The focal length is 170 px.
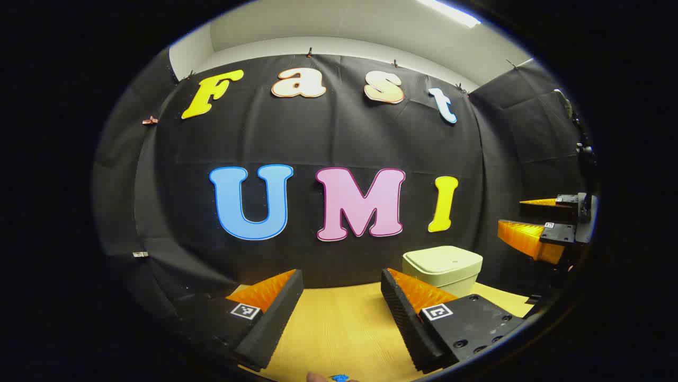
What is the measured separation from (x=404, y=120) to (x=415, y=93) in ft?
0.814

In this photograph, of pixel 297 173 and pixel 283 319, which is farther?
pixel 297 173

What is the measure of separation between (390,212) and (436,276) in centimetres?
37.9

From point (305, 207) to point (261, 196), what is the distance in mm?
170

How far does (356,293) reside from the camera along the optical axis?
2.111 ft

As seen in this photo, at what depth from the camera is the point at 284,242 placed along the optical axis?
1.972 feet

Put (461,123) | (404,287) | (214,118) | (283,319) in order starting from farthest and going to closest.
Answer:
(461,123) > (214,118) > (404,287) > (283,319)

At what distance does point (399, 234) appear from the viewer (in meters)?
0.671

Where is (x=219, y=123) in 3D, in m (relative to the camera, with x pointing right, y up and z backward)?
(-0.509, 0.349, -0.517)

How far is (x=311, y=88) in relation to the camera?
587 millimetres

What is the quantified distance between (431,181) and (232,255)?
3.115ft

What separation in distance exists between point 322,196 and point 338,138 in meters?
0.257

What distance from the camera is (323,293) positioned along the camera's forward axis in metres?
0.655

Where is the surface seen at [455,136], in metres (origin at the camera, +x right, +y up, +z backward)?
(0.630, 0.376, -0.710)

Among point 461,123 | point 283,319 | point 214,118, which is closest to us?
point 283,319

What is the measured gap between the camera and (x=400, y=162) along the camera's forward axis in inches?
25.98

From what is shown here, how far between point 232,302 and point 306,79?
85.7cm

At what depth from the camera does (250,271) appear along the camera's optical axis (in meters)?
0.598

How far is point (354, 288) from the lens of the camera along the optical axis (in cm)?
68.8

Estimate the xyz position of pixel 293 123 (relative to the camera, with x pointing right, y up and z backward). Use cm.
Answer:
(-17.9, 31.9, -58.1)

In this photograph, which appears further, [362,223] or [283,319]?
[362,223]

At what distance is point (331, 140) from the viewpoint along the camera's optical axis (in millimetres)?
605
